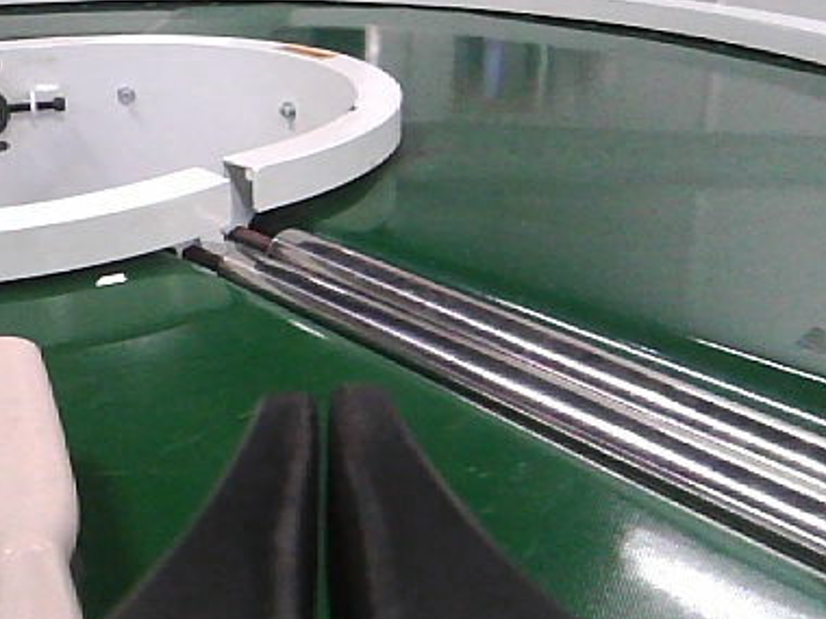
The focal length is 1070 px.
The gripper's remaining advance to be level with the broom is 193 millimeters.
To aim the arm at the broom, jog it 97 millimeters to the left and 149 millimeters down.
